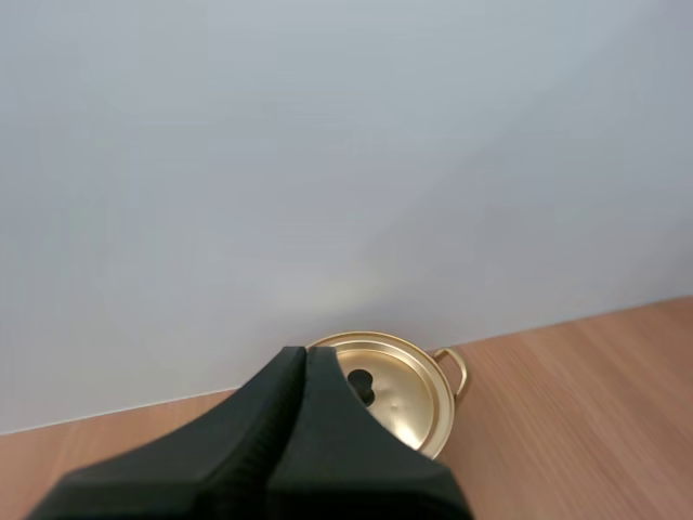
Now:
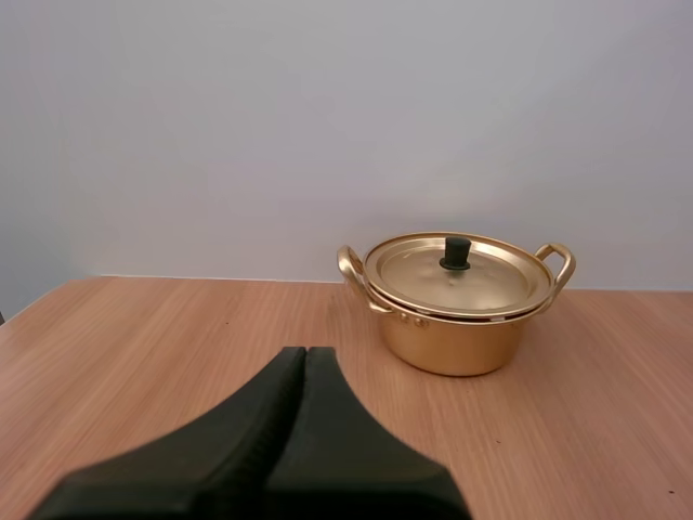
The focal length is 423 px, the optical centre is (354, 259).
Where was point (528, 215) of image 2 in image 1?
[425, 293]
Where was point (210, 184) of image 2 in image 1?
[78, 328]
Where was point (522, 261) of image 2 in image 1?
[423, 369]
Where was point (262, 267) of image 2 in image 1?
[162, 385]
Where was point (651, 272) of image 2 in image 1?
[536, 315]
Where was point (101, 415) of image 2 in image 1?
out of view
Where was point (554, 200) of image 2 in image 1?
[448, 278]
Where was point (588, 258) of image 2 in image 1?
[483, 315]
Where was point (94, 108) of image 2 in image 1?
out of view
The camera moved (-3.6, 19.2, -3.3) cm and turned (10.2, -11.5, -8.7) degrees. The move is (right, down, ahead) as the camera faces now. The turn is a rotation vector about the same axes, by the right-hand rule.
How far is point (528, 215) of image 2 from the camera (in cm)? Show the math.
Same point in image 1: (425, 293)
Lens distortion: small
Without the rotation = (425, 293) rotated by (-10.2, 11.5, 8.7) degrees = (508, 393)
Disparity in y = 393 − 215 = 178 px
Pixels from centre = 393 − 259 = 134 px
Depth = (focal length × move down − pixels from centre × move ahead) / disparity = (423 × 19.2 − 134 × (-3.3)) / 178 = (8121.6 − (-442.2)) / 178 = 8563.8 / 178 = 48.1 cm
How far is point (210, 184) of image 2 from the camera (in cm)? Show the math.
Same point in image 1: (78, 328)
Lens distortion: small
Without the rotation = (78, 328) rotated by (-10.2, 11.5, 8.7) degrees = (167, 362)
Disparity in y = 362 − 184 = 178 px
Pixels from centre = 362 − 259 = 103 px
Depth = (focal length × move down − pixels from centre × move ahead) / disparity = (423 × 19.2 − 103 × (-3.3)) / 178 = (8121.6 − (-339.9)) / 178 = 8461.5 / 178 = 47.5 cm
